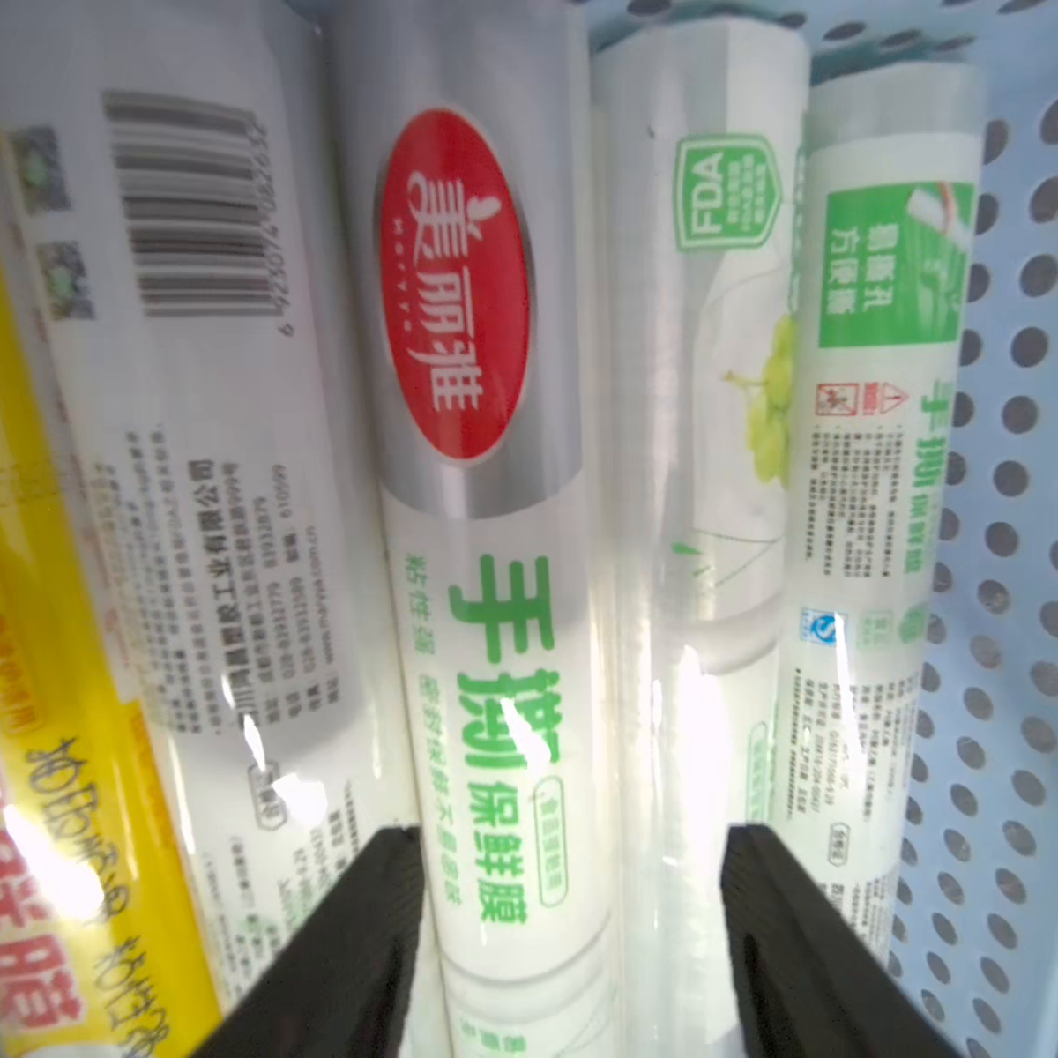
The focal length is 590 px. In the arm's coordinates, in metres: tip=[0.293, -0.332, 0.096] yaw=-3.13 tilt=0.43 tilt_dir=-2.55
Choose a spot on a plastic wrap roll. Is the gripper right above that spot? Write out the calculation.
Plastic wrap roll: pixel (699, 85)
Going straight down, the gripper lands at: (511, 751)
Gap right in the picture ≈ 0.038 m
Gap up in the picture ≈ 0.117 m
Picture right, in the arm's axes = (cos(yaw), sin(yaw)) = (cos(-3.13), sin(-3.13)) = (-1.000, -0.012)
Picture up, in the arm's axes = (-sin(yaw), cos(yaw)) = (0.012, -1.000)
Move = gap right × picture right + gap up × picture up = 0.038 × (-1.000, -0.012) + 0.117 × (0.012, -1.000) = (-0.037, -0.117) m
Goal = tip + move = (0.293, -0.332) + (-0.037, -0.117) = (0.256, -0.449) m
Distance to move = √((-0.037)² + (-0.117)²) = 0.123 m
Lined up (within 0.02 m)? 0.123 ≥ 0.02, so no
